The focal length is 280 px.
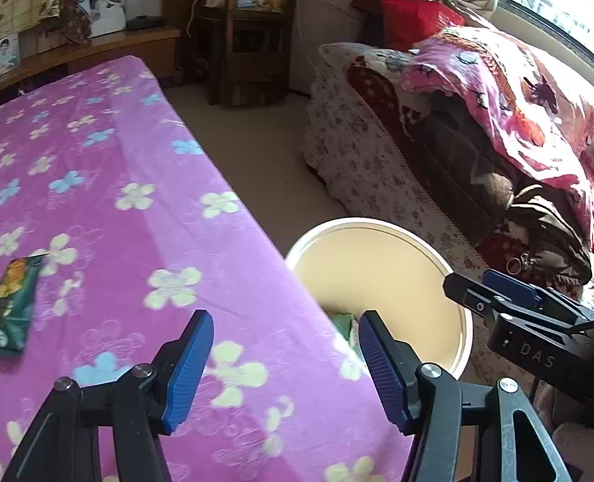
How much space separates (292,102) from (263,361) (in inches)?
60.51

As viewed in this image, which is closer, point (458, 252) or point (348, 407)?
point (348, 407)

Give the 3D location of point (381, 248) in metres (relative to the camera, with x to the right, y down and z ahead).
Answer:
(0.128, 0.012, 0.418)

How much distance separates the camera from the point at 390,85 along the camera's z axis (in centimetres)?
57.9

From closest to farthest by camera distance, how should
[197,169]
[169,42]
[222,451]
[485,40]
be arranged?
[222,451] → [197,169] → [485,40] → [169,42]

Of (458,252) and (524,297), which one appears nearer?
(524,297)

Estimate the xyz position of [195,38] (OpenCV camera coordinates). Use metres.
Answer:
(-0.552, -1.138, 1.217)

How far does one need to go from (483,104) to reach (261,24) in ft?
3.759

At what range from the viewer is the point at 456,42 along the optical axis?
0.457 m

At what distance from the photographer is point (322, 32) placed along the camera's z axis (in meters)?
1.220

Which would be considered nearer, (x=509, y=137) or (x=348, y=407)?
(x=348, y=407)

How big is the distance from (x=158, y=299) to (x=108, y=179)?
0.152m

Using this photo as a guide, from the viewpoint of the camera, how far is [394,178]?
2.214ft

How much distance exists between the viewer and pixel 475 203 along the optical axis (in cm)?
47.9

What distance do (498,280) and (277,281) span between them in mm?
182

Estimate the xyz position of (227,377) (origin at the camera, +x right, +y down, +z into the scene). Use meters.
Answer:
(-0.041, 0.083, 0.155)

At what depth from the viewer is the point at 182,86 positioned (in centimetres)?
137.8

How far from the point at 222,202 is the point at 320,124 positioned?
722mm

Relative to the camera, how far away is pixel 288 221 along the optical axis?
865mm

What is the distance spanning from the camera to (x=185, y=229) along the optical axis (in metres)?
0.218

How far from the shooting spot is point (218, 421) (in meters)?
0.135

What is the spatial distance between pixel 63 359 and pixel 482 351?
33.75 inches

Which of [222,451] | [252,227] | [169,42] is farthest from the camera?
[169,42]
